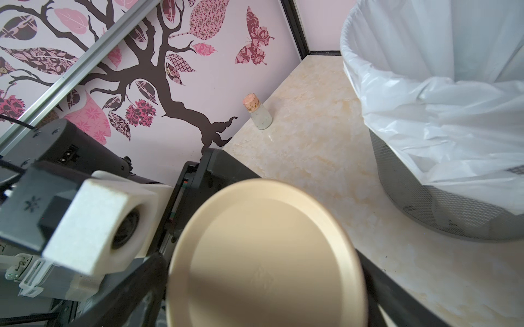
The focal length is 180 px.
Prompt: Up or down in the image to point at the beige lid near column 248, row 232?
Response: up

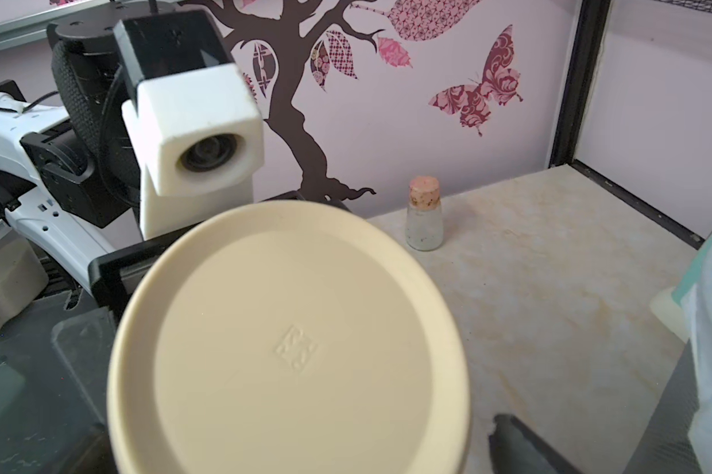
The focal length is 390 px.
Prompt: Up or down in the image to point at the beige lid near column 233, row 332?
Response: up

